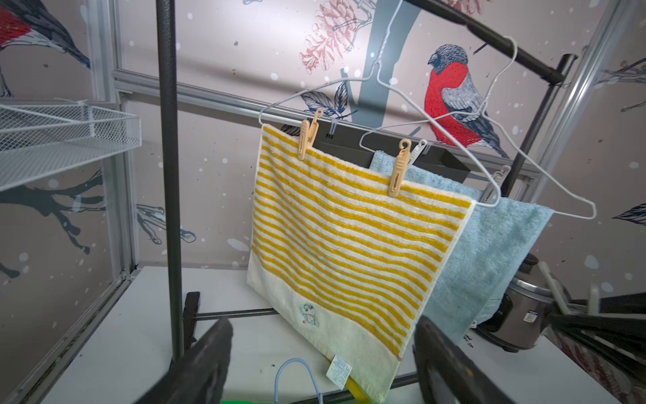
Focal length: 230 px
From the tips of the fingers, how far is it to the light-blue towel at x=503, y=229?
Approximately 17.4 inches.
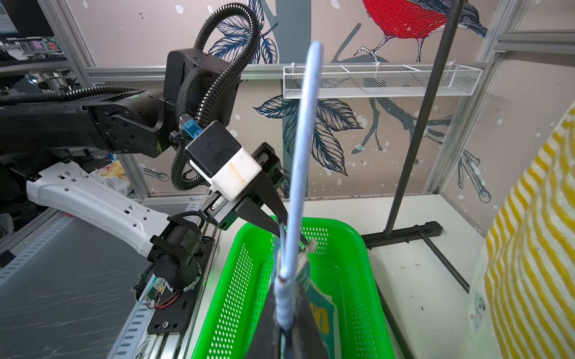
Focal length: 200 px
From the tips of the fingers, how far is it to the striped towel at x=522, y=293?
Approximately 11.4 inches.
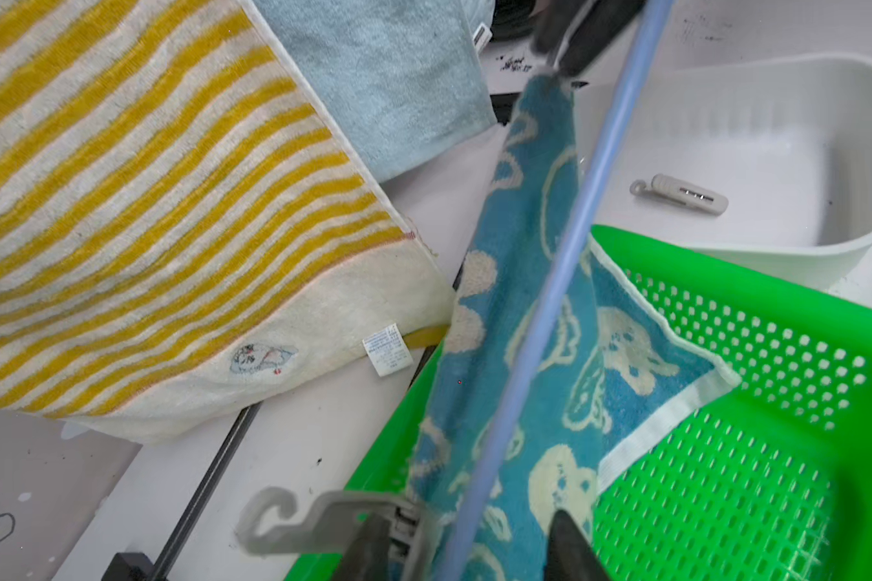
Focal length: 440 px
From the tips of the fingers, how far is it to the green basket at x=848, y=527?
Approximately 10.3 inches.
